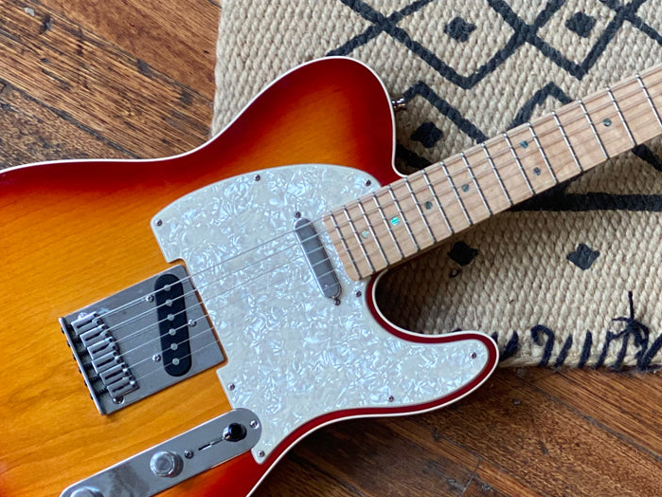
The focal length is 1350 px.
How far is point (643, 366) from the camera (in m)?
1.074
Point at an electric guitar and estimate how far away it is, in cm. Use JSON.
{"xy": [280, 271], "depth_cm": 98.6}
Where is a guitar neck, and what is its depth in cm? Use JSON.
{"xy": [610, 123], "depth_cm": 100.2}
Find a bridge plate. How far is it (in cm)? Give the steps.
Location: (141, 340)
Endpoints: (80, 371), (203, 309)
Span in pixels = √((203 − 80)² + (371 − 309)²) = 138 px
Actual span ≈ 9.8 cm
Depth = focal length × actual span / span in pixels = 1350 × 9.8 / 138 = 95.9 cm
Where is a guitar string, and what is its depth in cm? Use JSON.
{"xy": [626, 107], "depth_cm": 100.3}
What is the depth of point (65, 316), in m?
0.965
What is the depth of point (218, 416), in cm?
97.3
